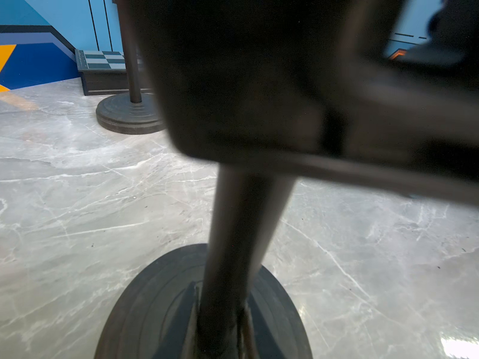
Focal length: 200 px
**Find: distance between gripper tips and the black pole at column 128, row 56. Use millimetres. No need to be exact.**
293 mm

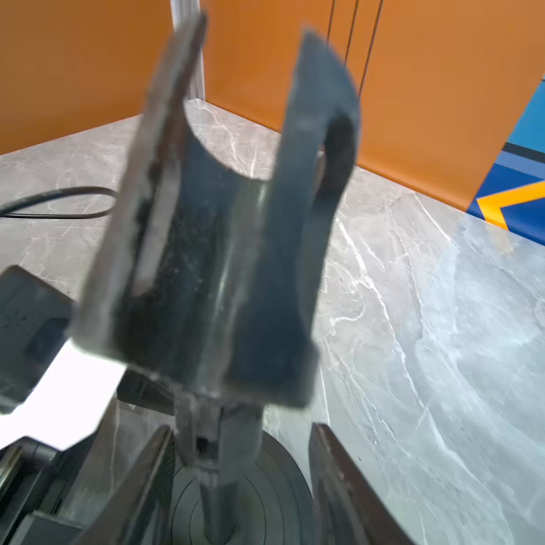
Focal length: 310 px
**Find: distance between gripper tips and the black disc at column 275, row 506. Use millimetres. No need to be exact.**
115 mm

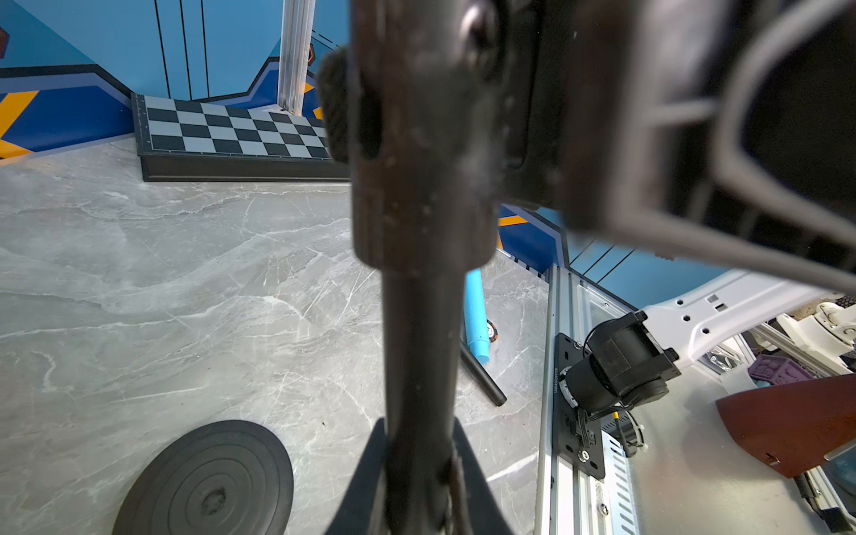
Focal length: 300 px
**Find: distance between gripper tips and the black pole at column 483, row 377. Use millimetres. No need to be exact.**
315 mm

